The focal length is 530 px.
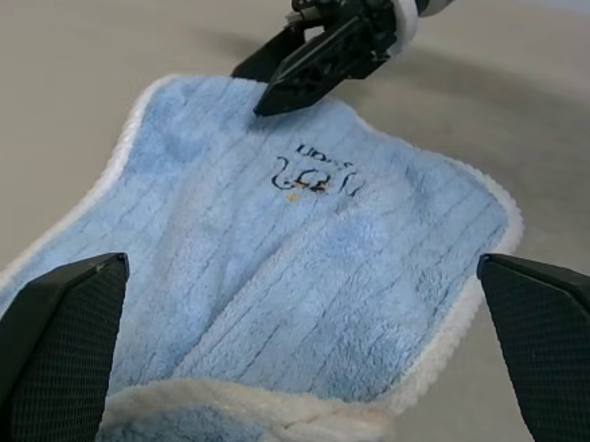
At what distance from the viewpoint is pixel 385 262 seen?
21.8 centimetres

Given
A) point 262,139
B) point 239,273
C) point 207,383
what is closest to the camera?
point 207,383

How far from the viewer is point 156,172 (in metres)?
0.262

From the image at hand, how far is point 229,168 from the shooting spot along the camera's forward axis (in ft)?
0.880

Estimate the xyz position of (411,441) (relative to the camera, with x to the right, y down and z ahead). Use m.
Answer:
(0.039, 0.075, 0.182)

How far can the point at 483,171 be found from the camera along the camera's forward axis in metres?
0.311

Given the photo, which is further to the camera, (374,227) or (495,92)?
(495,92)

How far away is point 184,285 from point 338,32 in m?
0.171

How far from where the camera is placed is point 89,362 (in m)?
0.080

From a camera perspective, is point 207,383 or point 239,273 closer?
point 207,383

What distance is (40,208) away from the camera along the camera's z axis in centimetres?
23.8

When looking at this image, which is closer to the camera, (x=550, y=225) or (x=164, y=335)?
(x=164, y=335)

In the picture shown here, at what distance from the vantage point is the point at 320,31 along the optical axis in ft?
1.224

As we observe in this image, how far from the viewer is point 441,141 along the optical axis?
0.328m

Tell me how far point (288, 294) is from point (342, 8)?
0.592ft

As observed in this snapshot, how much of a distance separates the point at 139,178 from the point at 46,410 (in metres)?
0.205

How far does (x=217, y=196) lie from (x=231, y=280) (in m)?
0.052

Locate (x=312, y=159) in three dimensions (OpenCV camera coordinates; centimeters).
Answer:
(0.9, -3.3, 28.6)

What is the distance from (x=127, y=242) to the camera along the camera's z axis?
225mm

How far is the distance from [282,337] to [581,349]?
12.3cm

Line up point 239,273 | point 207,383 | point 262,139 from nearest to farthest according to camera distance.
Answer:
point 207,383, point 239,273, point 262,139

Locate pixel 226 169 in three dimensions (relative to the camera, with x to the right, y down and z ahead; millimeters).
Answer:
(-35, -26, 267)

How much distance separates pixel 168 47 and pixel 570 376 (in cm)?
36.0
